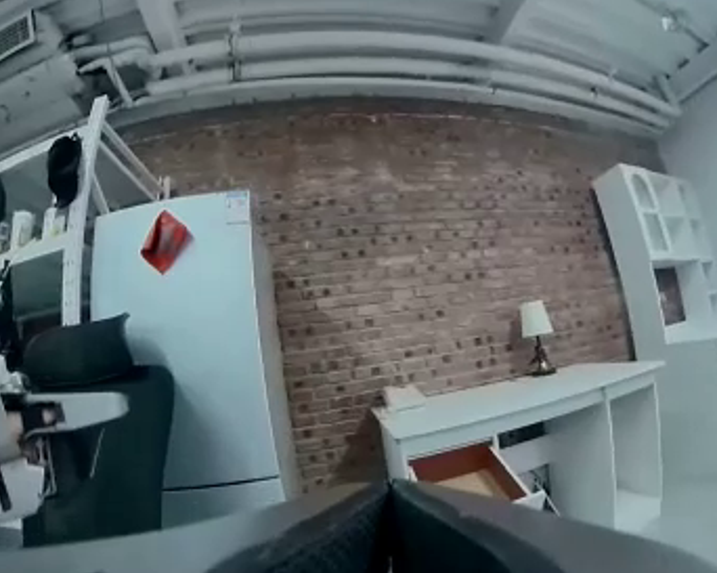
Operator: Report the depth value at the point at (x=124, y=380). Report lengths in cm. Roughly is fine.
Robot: 62 cm
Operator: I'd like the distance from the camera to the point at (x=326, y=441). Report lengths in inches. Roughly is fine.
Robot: 53 in
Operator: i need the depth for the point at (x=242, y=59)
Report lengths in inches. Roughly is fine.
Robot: 60 in
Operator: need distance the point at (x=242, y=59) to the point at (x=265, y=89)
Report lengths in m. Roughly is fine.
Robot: 0.21 m
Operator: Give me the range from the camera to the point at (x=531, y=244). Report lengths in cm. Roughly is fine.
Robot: 172 cm
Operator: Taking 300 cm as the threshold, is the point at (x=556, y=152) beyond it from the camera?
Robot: no
